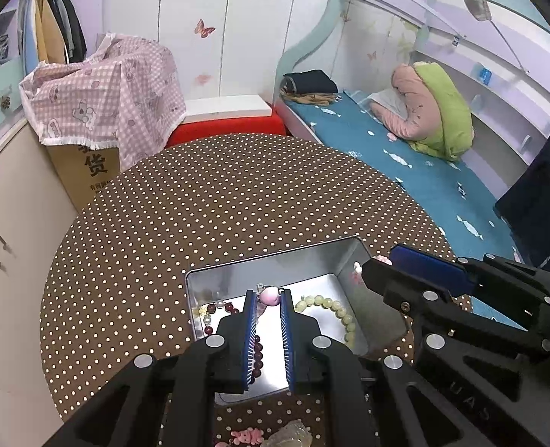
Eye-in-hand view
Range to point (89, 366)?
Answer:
Around 13.8 cm.
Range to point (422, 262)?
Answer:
Around 11.6 cm.
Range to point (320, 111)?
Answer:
Around 126.1 cm.
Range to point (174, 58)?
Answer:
Around 107.6 cm.
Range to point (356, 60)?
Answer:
Around 137.8 cm.
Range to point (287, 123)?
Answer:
Around 139.1 cm.
